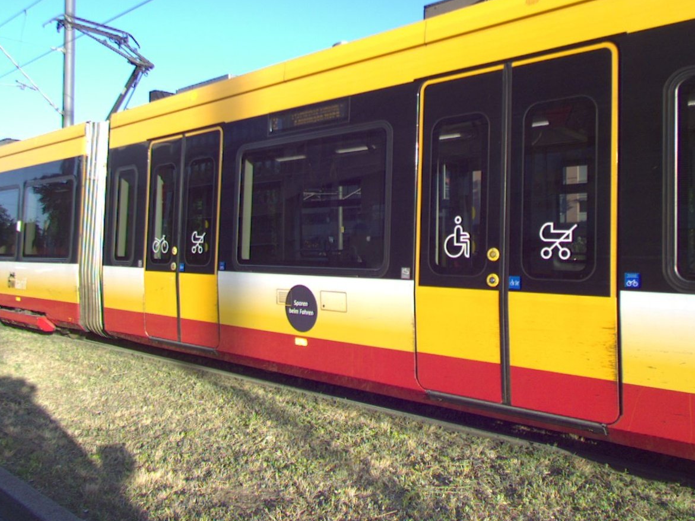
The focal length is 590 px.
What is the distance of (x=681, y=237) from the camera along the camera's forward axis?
3.38 metres

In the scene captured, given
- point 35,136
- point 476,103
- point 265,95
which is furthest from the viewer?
point 35,136

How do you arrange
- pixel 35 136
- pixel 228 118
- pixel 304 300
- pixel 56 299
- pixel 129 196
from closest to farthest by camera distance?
pixel 304 300
pixel 228 118
pixel 129 196
pixel 56 299
pixel 35 136

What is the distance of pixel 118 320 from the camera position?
304 inches

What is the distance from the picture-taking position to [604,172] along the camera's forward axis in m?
3.62

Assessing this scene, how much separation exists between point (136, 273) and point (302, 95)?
337cm

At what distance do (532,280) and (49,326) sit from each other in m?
8.15

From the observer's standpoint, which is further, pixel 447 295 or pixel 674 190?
pixel 447 295

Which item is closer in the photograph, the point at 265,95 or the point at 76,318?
the point at 265,95

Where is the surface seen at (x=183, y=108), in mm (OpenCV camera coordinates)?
(-1913, -1723, 6857)

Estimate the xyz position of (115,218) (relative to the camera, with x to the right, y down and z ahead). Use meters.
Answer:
(-3.12, -0.55, 8.01)

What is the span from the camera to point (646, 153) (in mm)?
3440

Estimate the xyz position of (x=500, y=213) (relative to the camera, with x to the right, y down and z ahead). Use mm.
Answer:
(1094, -328, 4197)

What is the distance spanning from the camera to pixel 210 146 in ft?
20.6

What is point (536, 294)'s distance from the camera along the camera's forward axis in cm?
391

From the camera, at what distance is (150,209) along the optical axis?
7447 mm

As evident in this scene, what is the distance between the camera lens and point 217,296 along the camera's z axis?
6.30 metres

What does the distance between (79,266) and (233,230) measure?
3737 mm

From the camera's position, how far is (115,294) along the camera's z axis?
7832mm

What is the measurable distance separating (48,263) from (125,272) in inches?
94.5

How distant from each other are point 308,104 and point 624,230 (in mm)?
3096

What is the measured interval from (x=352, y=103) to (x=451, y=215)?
1.31m

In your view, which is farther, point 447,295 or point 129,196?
point 129,196
